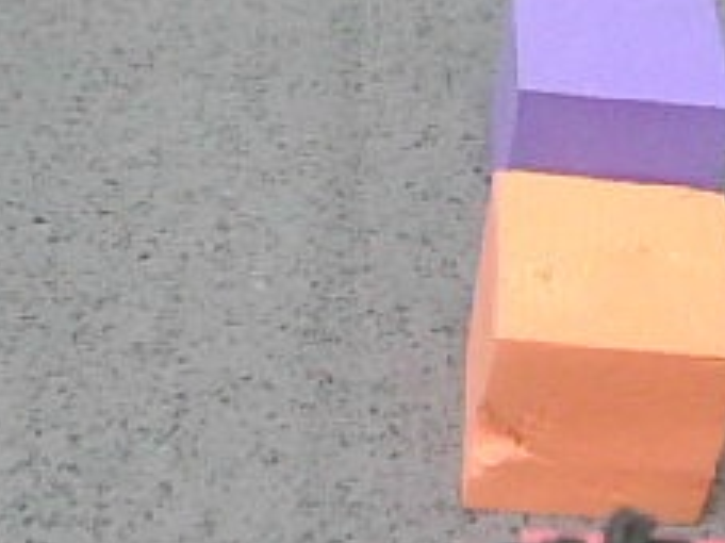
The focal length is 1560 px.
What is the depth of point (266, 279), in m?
0.433
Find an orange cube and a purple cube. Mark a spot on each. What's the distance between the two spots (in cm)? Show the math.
Orange cube: pixel (605, 340), depth ~ 34.8 cm
Purple cube: pixel (611, 84), depth ~ 42.3 cm
Difference in the image plane ~ 6.6 cm
Depth difference = 42.3 - 34.8 = 7.5 cm
Distance = sqrt(difference in the image plane**2 + depth difference**2) = sqrt(6.6**2 + 7.5**2) = 10.0 cm
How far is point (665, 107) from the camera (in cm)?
42.2
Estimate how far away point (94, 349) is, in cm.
40.3
